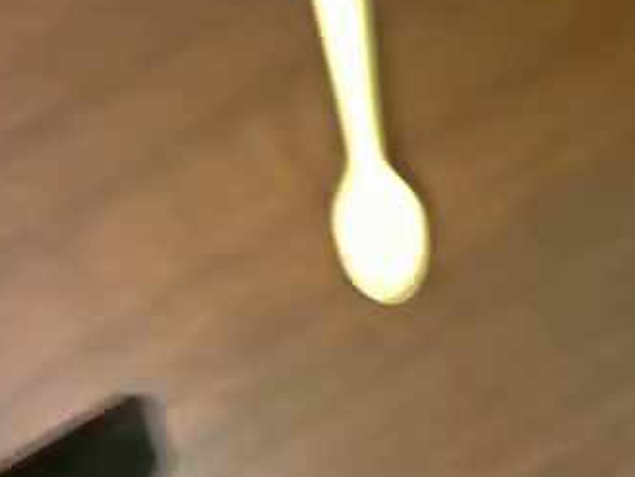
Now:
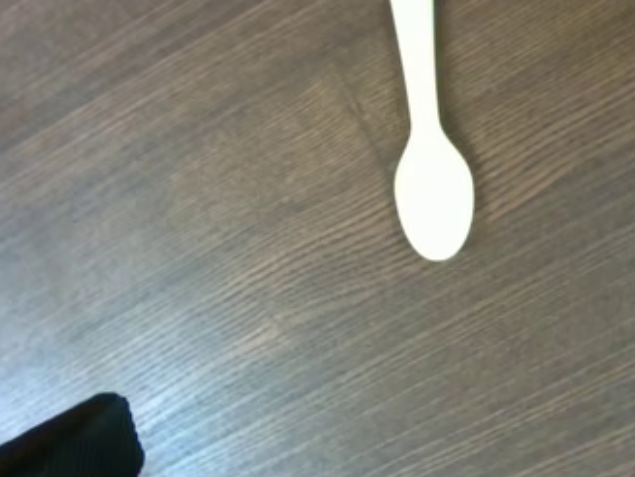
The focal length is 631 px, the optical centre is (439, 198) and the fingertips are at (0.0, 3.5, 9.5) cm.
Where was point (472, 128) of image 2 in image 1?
[420, 159]
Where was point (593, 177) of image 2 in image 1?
[553, 196]
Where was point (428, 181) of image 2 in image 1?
[372, 216]
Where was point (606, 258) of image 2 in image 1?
[575, 284]
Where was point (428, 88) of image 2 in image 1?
[368, 120]
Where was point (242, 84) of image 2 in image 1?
[167, 135]
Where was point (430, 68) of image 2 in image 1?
[369, 101]
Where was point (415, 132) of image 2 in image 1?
[355, 167]
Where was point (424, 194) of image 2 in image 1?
[369, 231]
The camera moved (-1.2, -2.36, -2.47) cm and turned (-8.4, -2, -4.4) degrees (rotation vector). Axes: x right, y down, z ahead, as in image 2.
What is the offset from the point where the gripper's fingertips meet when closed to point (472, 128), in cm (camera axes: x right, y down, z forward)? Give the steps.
Same point in image 1: (420, 159)
Lens distortion: small
With the camera's turn undone = (420, 159) rotated by (8.4, 2, 4.4) degrees = (449, 64)
Parallax in y = 64 - 128 = -64 px
Pixels from centre = 64 - 198 = -134 px
Depth = (focal length · move down - pixels from centre · move ahead) / parallax = (631 · (-2.36) - (-134) · (-2.47)) / (-64) = (-1489.16 - 330.98) / (-64) = -1820.14 / (-64) = 28.4 cm
Right of the camera = (x - centre x) · depth / focal length = (472 - 439) · 28.4 / 631 = 1.5 cm
Down from the camera = (y - centre y) · depth / focal length = (128 - 198) · 28.4 / 631 = -3.2 cm
From the fingertips = (right, down, depth) - fingertips = (1.5, -3.2, 28.4) - (0.0, 3.5, 9.5) = (1.5, -6.7, 18.9) cm
Would closing now pinch that exact spot? no
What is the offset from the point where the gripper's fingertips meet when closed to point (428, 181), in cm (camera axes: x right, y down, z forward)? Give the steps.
Same point in image 1: (372, 216)
Lens distortion: small
With the camera's turn undone = (372, 216) rotated by (8.4, 2, 4.4) degrees = (396, 119)
Parallax in y = 119 - 181 = -62 px
Pixels from centre = 119 - 198 = -79 px
Depth = (focal length · move down - pixels from centre · move ahead) / parallax = (631 · (-2.36) - (-79) · (-2.47)) / (-62) = (-1489.16 - 195.13) / (-62) = -1684.29 / (-62) = 27.2 cm
Right of the camera = (x - centre x) · depth / focal length = (428 - 439) · 27.2 / 631 = -0.5 cm
Down from the camera = (y - centre y) · depth / focal length = (181 - 198) · 27.2 / 631 = -0.7 cm
From the fingertips = (right, down, depth) - fingertips = (-0.5, -0.7, 27.2) - (0.0, 3.5, 9.5) = (-0.5, -4.2, 17.7) cm
Would closing now pinch that exact spot? no
